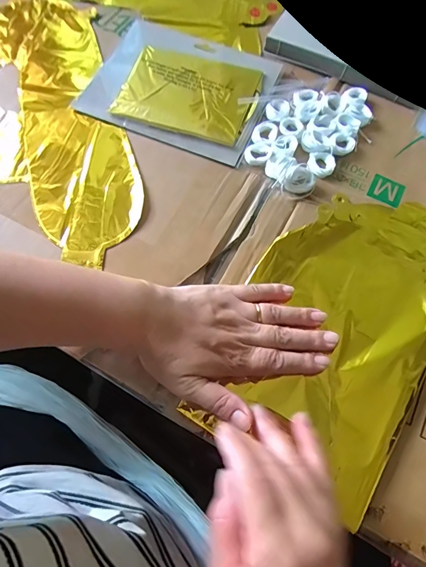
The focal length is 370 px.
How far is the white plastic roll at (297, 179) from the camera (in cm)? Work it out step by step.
Edges: (283, 180), (316, 180)
Real span: about 3.4 cm
Span in pixels = 316 - 283 = 33 px
Distance = focal length * real span / span in pixels = 370 * 3.4 / 33 = 38.1 cm
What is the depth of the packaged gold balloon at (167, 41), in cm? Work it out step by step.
Edges: (103, 63), (259, 118)
Real span: about 19.1 cm
Span in pixels = sqrt((259 - 103)^2 + (118 - 63)^2) = 165 px
Distance = focal length * real span / span in pixels = 370 * 19.1 / 165 = 42.8 cm
